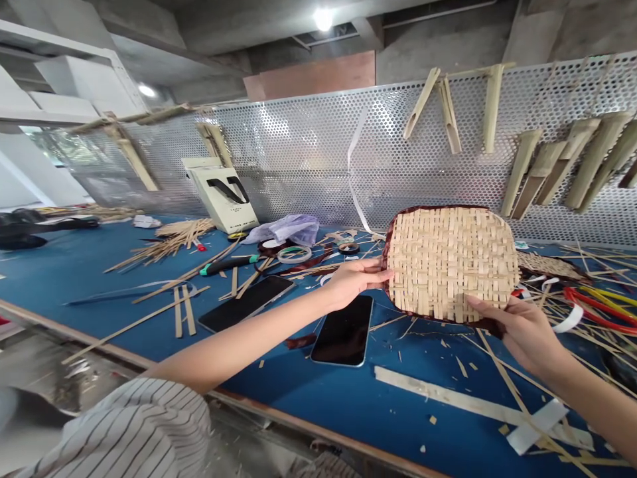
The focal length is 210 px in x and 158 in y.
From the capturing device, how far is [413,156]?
0.532m

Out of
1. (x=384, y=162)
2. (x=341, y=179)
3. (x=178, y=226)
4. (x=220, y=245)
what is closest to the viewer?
(x=384, y=162)

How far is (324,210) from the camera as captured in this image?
82.2 cm

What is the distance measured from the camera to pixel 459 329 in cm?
29.0

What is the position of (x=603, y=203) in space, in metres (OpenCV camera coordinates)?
(0.684, -0.116, 0.379)

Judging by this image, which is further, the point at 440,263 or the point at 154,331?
the point at 154,331

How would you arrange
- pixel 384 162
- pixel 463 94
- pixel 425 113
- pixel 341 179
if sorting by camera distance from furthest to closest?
pixel 341 179 > pixel 384 162 > pixel 425 113 > pixel 463 94

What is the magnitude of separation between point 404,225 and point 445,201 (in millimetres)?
357

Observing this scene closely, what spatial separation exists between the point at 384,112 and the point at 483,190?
1.215ft

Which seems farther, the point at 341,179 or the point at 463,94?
the point at 341,179

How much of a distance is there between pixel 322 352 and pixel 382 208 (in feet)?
1.721

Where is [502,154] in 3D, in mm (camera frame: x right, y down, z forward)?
(445, -275, 431)

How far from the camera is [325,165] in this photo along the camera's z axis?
0.658m

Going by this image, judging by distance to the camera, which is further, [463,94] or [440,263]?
[463,94]

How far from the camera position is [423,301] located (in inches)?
10.89

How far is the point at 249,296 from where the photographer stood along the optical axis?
0.449 metres

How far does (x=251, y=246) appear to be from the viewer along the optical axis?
72.0 centimetres

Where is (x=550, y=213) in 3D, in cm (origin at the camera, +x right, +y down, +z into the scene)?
(60.2, -8.8, 43.8)

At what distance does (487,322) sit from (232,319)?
407mm

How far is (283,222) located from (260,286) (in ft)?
0.938

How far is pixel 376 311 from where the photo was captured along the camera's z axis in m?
0.358

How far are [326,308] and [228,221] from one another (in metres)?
0.662

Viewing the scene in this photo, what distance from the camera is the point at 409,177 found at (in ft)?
1.842
